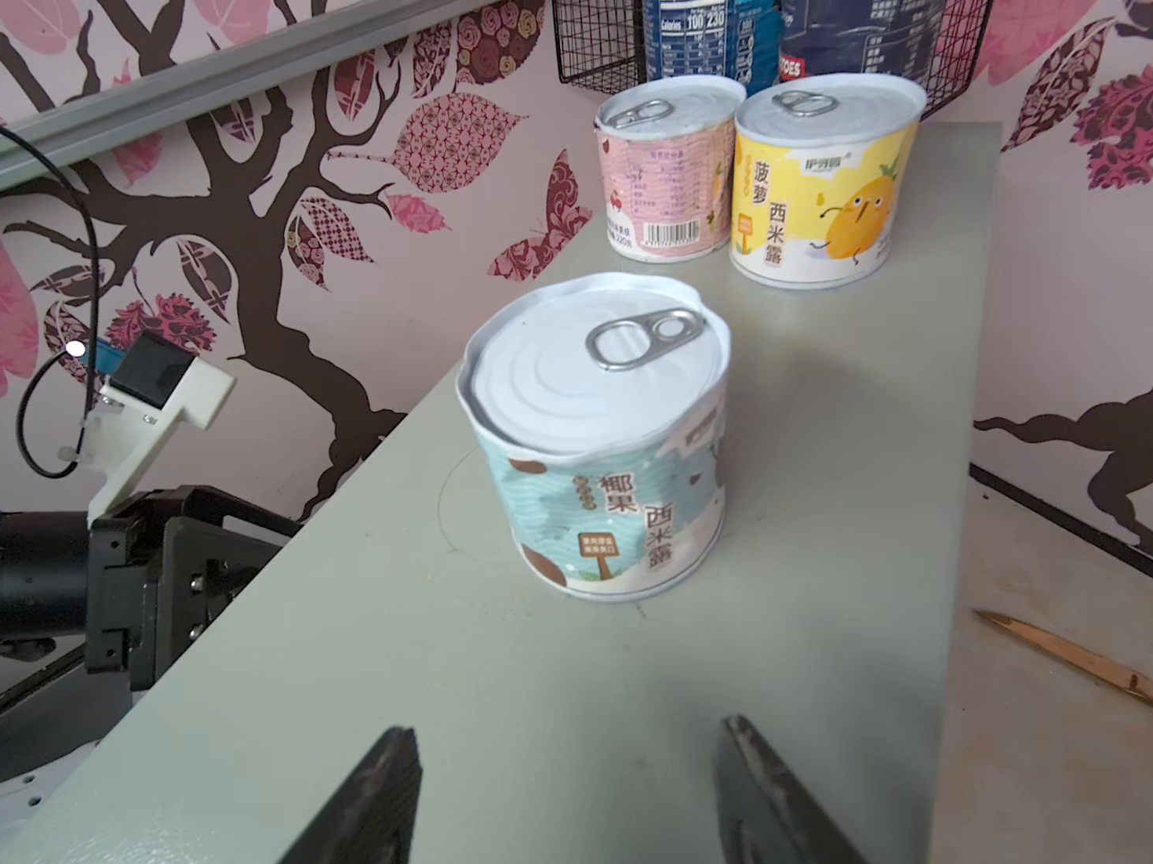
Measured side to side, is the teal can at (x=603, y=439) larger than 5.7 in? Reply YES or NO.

NO.

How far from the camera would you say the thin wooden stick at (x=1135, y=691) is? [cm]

About 41.4 cm from the camera.

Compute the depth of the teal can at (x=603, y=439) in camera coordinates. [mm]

Depth: 123 mm.

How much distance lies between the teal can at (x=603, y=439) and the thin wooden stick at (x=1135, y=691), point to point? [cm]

About 55.8 cm apart.

